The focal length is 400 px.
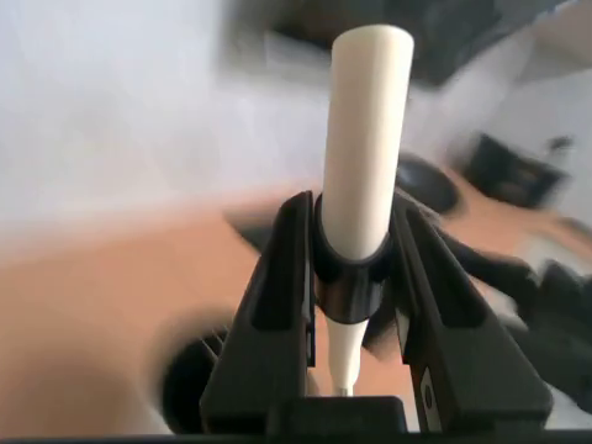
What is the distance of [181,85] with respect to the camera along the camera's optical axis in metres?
0.691

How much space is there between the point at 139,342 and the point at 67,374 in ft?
0.314

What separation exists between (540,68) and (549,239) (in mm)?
888

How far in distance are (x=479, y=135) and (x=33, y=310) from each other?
1.981 meters

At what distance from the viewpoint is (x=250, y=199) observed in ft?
3.457

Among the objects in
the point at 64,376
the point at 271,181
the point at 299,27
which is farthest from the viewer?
the point at 271,181

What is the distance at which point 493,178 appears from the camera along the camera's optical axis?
1.712 metres

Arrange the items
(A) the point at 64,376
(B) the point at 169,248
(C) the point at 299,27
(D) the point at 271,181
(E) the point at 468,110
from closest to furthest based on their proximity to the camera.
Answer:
(A) the point at 64,376
(C) the point at 299,27
(B) the point at 169,248
(D) the point at 271,181
(E) the point at 468,110

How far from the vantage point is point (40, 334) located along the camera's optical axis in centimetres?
53.4

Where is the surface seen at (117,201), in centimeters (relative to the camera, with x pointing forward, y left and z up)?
(74.3, 32.1, 3.7)

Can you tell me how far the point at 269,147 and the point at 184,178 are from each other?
23.9 centimetres

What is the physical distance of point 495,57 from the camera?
1.523m

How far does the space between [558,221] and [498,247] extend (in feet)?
2.368

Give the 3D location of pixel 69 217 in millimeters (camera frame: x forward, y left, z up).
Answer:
(687, 375, 7)

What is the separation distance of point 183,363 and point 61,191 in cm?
45.3

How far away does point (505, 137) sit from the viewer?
1978 millimetres

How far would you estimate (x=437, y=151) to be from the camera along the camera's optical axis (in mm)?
1660

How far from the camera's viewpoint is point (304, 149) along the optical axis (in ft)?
3.593

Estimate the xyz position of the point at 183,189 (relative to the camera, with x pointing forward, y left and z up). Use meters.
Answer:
(0.855, 0.235, 0.069)

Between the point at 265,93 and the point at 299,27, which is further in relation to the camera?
the point at 265,93

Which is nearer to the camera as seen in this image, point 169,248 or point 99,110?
point 99,110

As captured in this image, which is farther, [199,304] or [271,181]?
[271,181]

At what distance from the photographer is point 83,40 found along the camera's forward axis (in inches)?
21.47
